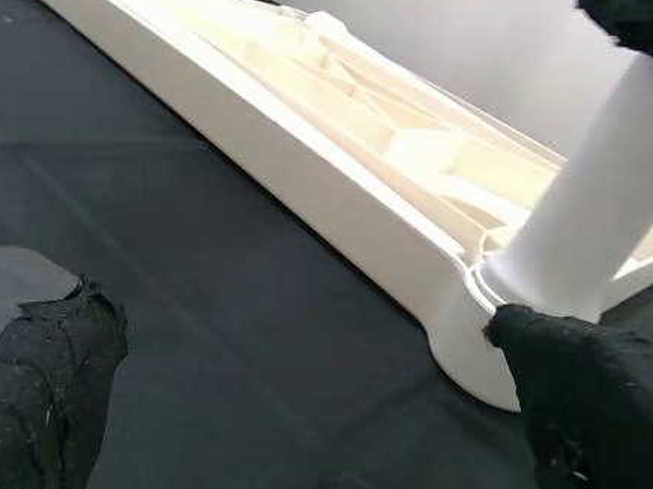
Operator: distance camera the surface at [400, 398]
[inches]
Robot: 8 inches
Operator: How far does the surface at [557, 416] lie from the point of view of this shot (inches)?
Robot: 3 inches
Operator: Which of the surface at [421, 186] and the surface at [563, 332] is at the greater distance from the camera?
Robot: the surface at [421, 186]
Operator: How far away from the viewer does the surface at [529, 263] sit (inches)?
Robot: 8 inches
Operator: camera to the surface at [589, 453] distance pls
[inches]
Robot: 3 inches
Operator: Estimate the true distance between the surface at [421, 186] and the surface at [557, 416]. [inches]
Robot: 8 inches
